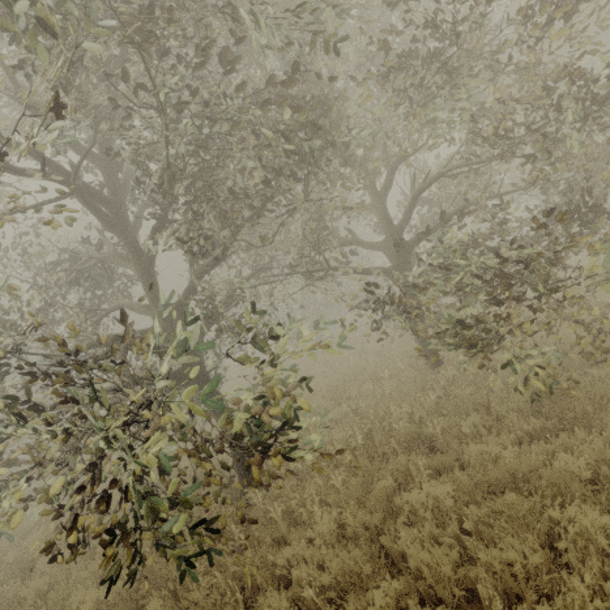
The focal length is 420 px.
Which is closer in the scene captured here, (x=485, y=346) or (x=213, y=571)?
(x=213, y=571)

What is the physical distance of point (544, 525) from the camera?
4.57m

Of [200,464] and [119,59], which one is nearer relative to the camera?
[200,464]

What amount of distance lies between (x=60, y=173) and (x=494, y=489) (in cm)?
865

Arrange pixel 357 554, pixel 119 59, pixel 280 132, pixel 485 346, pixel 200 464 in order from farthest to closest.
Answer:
1. pixel 119 59
2. pixel 485 346
3. pixel 280 132
4. pixel 357 554
5. pixel 200 464

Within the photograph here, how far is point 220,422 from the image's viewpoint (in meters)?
4.29

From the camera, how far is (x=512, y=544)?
4335 mm

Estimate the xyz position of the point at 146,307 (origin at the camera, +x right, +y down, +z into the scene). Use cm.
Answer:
(-352, 7, 897)

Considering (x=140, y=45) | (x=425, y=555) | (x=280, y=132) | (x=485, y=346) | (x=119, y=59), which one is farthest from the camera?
(x=119, y=59)

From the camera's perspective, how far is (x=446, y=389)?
9.41 meters

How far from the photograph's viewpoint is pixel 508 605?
422 cm

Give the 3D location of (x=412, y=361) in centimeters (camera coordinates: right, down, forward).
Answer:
(342, 187, 1390)

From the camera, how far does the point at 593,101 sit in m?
6.62

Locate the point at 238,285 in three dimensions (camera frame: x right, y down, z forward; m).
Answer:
(-1.62, -0.44, 9.86)

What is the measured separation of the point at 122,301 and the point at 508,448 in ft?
27.1

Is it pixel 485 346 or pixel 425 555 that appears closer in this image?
pixel 425 555

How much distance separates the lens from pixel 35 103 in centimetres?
614

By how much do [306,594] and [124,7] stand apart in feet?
24.3

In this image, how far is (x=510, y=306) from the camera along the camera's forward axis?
7.43 meters

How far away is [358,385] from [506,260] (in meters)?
8.90

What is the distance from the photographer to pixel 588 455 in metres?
5.56

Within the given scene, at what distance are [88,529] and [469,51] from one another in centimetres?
798

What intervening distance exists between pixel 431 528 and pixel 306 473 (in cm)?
352
